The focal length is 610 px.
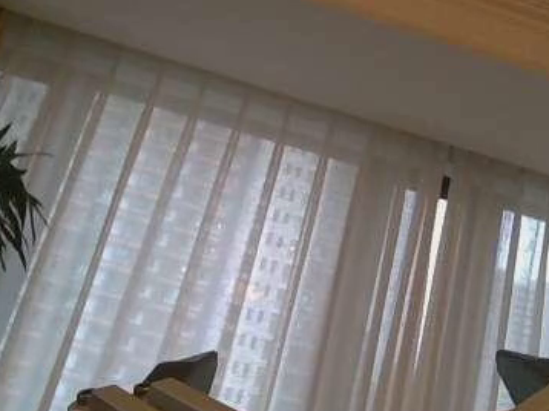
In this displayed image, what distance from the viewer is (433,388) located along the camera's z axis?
2367 mm

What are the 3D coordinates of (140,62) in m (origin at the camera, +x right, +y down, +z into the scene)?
(-0.557, -0.601, 2.599)

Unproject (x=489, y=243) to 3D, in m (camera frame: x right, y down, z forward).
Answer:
(0.947, 0.164, 2.573)

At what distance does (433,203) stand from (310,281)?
651 mm

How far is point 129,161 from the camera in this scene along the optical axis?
2475 mm

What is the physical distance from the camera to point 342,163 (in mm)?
2581

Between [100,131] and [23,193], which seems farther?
[100,131]

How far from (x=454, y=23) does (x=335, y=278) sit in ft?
3.650

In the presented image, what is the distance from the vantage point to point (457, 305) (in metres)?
2.479

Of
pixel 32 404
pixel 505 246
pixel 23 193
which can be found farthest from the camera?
pixel 505 246

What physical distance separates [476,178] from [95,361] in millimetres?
1751

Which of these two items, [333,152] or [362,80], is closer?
[362,80]

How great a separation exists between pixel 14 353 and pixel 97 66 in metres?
1.179

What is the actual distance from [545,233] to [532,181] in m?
0.247

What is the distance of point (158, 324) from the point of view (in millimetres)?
2307

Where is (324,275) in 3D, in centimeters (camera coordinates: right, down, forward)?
(20.5, 28.4, 243.9)

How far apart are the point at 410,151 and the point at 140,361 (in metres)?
1.417

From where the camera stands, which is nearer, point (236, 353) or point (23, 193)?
point (23, 193)

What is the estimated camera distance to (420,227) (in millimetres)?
2549

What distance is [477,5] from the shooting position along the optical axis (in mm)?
1781

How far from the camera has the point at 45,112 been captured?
250.6cm

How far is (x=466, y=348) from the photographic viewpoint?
7.977ft

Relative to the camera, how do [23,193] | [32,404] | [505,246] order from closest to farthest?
[23,193], [32,404], [505,246]
